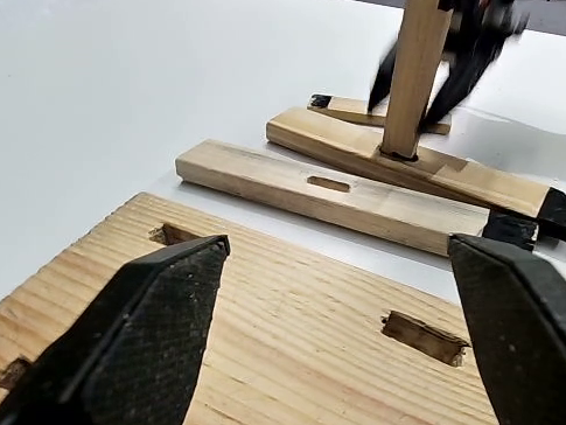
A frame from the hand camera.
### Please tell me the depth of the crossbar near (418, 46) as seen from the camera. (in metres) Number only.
0.212

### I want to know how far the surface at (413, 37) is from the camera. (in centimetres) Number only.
21.0

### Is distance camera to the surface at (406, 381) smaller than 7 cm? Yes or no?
no

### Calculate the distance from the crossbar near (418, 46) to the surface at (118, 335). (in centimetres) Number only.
22.4

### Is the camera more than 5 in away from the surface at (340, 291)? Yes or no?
yes

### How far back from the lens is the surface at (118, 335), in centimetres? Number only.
5.8

